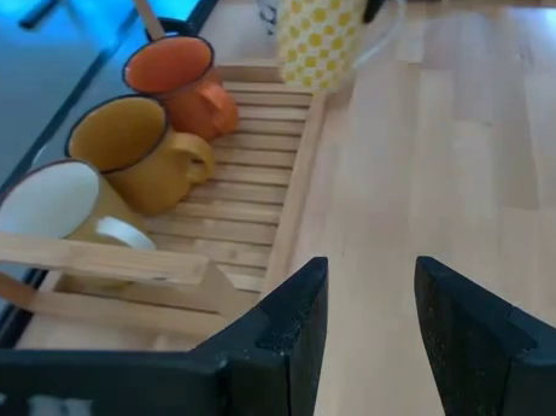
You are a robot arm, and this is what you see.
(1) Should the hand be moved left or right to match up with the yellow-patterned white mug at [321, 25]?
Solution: left
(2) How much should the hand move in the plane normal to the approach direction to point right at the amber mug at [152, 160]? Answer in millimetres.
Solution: 200 millimetres left and 41 millimetres down
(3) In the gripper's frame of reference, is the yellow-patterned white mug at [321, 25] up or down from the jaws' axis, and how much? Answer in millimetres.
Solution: 84 millimetres up
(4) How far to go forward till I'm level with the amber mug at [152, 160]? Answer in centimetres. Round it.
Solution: 30 centimetres
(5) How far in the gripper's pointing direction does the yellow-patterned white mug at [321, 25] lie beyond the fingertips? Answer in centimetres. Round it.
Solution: 26 centimetres
